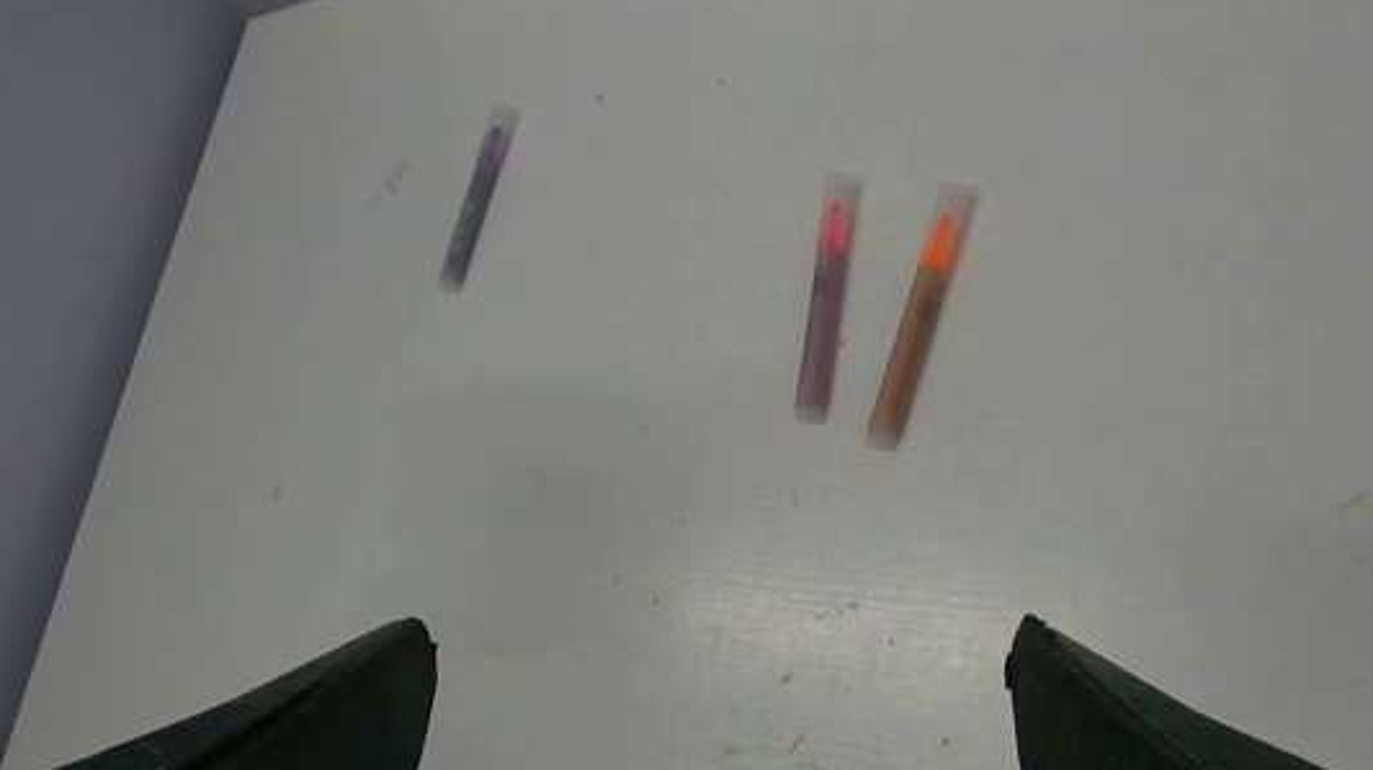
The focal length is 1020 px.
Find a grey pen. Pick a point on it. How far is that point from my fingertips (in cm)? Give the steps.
Where the fingertips would meet: at (716, 648), depth ~ 14.9 cm
Grey pen: at (501, 135), depth ~ 61.1 cm
Ahead = object depth - fingertip depth = 61.1 - 14.9 = 46.2 cm
Right of the fingertips ~ -14.7 cm
Down from the fingertips ~ -25.3 cm
Total distance = sqrt(ahead**2 + right**2 + down**2) = sqrt(46.2**2 + (-14.7)**2 + (-25.3)**2) = 54.7 cm
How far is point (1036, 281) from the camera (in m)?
0.41
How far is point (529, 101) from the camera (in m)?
0.61
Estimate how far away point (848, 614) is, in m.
0.42
